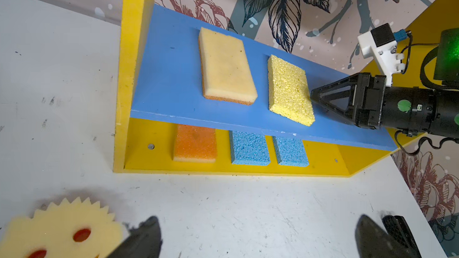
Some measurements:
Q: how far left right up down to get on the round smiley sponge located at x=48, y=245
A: Correction is 20.3 cm left and 11.9 cm down.
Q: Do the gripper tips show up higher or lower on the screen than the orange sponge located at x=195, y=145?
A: The gripper tips are lower in the frame.
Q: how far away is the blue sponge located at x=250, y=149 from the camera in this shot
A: About 40.2 cm from the camera.
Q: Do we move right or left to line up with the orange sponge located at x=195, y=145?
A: Left, as far as I can tell.
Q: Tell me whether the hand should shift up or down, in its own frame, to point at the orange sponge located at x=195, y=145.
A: It's down.
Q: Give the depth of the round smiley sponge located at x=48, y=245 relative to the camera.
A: I'd estimate 20.4 cm.
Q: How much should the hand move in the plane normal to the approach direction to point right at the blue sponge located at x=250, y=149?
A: Go 0.9 cm left and 16.3 cm down.
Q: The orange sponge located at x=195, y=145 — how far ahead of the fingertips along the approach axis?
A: 22.2 cm forward.
